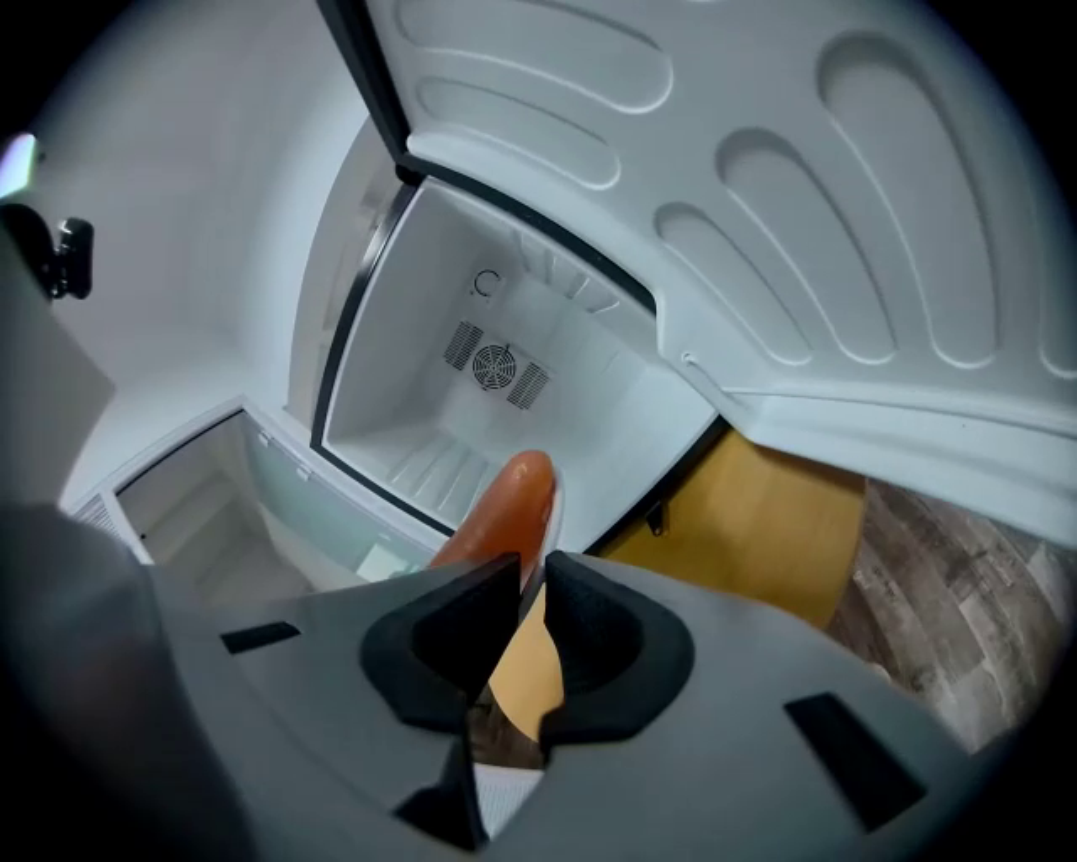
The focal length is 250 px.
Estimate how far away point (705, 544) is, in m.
0.234
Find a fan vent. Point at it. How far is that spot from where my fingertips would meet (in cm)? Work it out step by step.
Where the fingertips would meet: pixel (521, 546), depth ~ 10.7 cm
Fan vent: pixel (495, 364), depth ~ 46.0 cm
Ahead = object depth - fingertip depth = 46.0 - 10.7 = 35.3 cm
Right of the fingertips ~ -7.0 cm
Down from the fingertips ~ -16.9 cm
Distance = sqrt(ahead**2 + right**2 + down**2) = sqrt(35.3**2 + (-7.0)**2 + (-16.9)**2) = 39.8 cm
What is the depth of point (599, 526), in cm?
34.2
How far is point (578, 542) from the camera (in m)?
0.362
